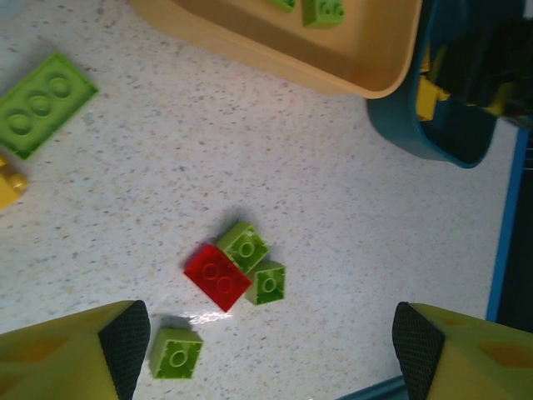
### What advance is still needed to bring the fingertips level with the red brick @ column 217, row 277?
Roughly 0.137 m

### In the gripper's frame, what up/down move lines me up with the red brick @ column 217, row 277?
Down 0.102 m

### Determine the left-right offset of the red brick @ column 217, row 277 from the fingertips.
Left 0.043 m

